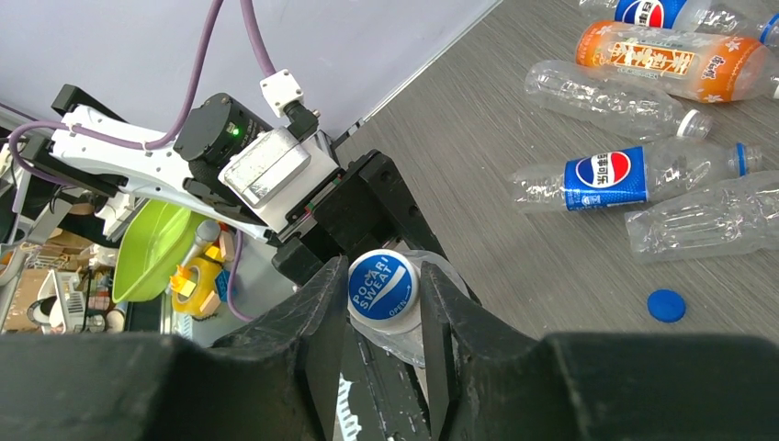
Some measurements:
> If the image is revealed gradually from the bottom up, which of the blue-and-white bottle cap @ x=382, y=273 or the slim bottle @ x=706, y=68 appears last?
The slim bottle.
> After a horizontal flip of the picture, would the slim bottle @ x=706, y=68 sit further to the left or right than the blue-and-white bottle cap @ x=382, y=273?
Left.
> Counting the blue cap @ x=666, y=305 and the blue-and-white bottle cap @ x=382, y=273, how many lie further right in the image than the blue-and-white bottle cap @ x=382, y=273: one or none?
One.
